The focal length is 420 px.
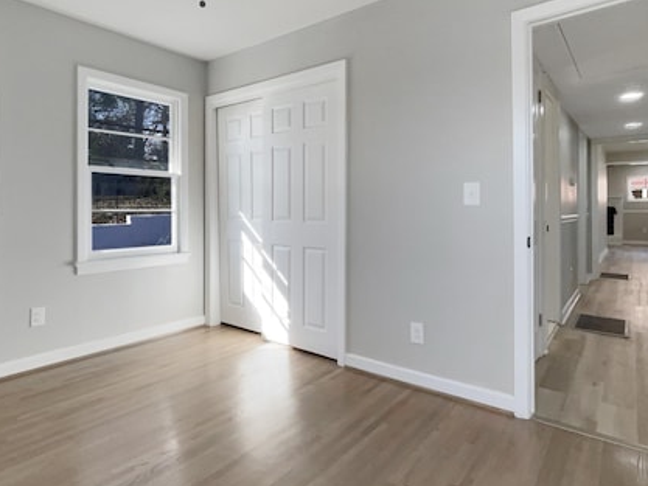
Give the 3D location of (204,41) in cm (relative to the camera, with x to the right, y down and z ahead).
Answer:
(-102, -172, 335)

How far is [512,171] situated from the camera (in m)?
2.37

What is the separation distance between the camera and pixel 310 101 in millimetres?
3186

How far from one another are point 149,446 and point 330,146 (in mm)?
2157

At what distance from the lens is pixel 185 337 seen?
3.71 m

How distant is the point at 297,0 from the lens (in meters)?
2.71

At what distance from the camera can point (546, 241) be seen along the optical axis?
12.1 feet

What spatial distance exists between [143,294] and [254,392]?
147cm

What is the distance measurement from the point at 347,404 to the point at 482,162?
5.22 feet

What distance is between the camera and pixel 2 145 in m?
2.58

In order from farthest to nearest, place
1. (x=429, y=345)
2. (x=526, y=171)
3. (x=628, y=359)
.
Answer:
(x=628, y=359)
(x=429, y=345)
(x=526, y=171)

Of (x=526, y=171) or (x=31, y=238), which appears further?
(x=31, y=238)

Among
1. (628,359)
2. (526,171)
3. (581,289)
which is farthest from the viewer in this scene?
(581,289)

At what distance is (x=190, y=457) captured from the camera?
78.7 inches

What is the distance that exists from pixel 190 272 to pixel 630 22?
381 centimetres

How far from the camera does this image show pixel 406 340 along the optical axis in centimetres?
286

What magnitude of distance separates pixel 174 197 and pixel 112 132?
0.80 metres

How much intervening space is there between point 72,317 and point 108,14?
2.26m

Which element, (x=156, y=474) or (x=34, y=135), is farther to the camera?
(x=34, y=135)

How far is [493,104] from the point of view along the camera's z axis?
94.2 inches

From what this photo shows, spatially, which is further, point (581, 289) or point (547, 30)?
point (581, 289)

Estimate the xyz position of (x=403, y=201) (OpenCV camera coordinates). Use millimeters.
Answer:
(501, -288, 2775)

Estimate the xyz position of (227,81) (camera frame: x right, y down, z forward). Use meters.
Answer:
(-0.90, -1.51, 3.72)
